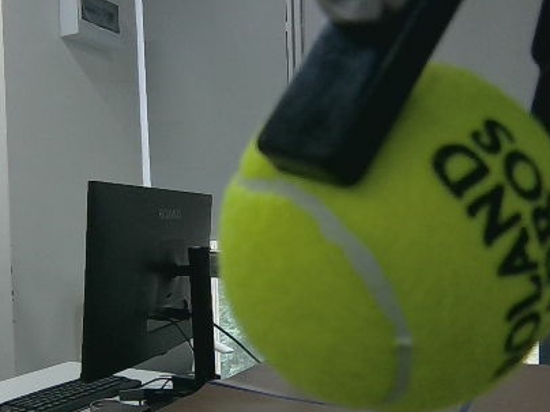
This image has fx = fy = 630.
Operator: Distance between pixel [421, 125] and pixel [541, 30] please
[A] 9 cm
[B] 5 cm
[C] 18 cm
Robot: A
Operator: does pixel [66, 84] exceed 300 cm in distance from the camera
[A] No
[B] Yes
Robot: A
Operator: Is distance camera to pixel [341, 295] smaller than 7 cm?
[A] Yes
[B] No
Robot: B
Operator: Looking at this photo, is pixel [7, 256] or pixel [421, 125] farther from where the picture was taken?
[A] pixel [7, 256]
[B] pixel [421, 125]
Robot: A
